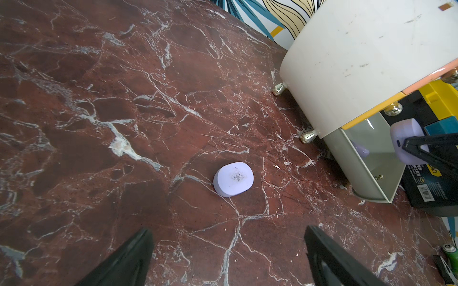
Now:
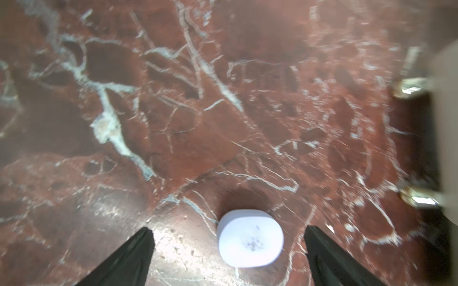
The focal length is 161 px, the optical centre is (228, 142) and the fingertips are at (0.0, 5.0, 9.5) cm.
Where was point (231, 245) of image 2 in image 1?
[225, 181]
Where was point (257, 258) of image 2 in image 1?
[242, 184]
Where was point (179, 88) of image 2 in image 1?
[160, 113]
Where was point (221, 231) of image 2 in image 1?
[216, 178]
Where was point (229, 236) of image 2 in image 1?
[221, 178]
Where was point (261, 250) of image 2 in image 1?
[243, 179]
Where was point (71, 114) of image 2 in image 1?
[93, 144]
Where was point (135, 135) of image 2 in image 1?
[141, 146]
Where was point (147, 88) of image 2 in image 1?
[141, 118]
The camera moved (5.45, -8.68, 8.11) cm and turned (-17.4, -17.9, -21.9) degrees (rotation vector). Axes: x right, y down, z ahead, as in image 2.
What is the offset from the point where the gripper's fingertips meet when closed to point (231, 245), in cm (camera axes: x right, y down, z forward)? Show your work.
In image 1: (225, 181)
Lens distortion: small
Corrected for the turn = (225, 181) rotated by (17.4, 17.9, 21.9) degrees = (270, 138)
Disparity in y = 138 - 245 = -107 px
Pixels from centre = 138 - 142 = -4 px
Depth = (focal length × move down - pixels from centre × move ahead) / disparity = (161 × (-8.68) - (-4) × 8.11) / (-107) = (-1397.48 - (-32.44)) / (-107) = -1365.04 / (-107) = 12.8 cm
Right of the camera ≈ 0.3 cm
Down from the camera ≈ 7.7 cm
From the fingertips = (right, down, depth) - fingertips = (0.3, 7.7, 12.8) - (0.0, 5.0, 9.5) = (0.3, 2.7, 3.3) cm
Between the fingers? no
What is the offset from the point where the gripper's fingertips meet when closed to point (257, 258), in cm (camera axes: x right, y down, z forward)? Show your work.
In image 1: (242, 184)
Lens distortion: small
Corrected for the turn = (242, 184) rotated by (17.4, 17.9, 21.9) degrees = (285, 148)
Disparity in y = 148 - 258 = -110 px
Pixels from centre = 148 - 142 = 6 px
Depth = (focal length × move down - pixels from centre × move ahead) / disparity = (161 × (-8.68) - 6 × 8.11) / (-110) = (-1397.48 - 48.66) / (-110) = -1446.14 / (-110) = 13.1 cm
Right of the camera ≈ 2.3 cm
Down from the camera ≈ 8.9 cm
From the fingertips = (right, down, depth) - fingertips = (2.3, 8.9, 13.1) - (0.0, 5.0, 9.5) = (2.3, 3.9, 3.6) cm
Between the fingers? no
